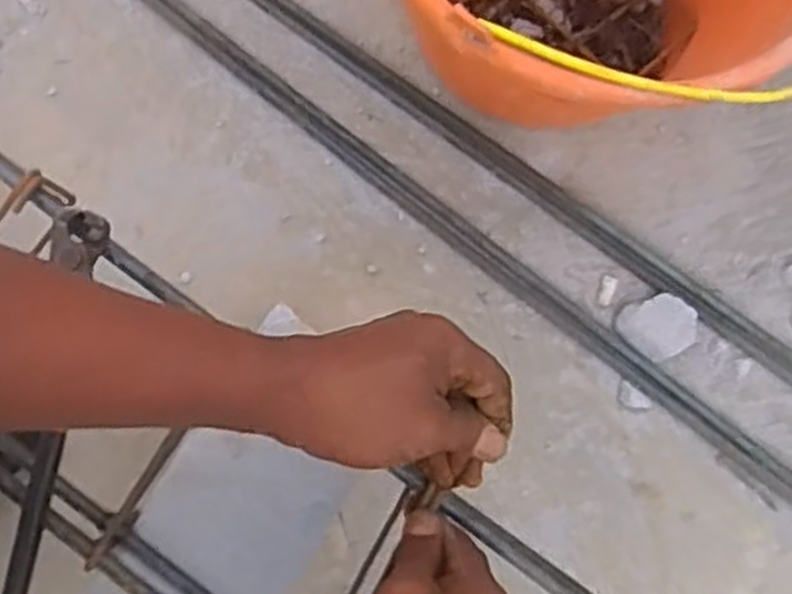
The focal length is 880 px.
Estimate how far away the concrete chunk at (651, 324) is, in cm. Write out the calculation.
Opposite edges: (614, 328), (699, 328)
True size ~ 6.5 cm
Size in pixels = 699 - 614 = 85 px
Distance = focal length * true size / size in pixels = 880 * 6.5 / 85 = 67.3 cm
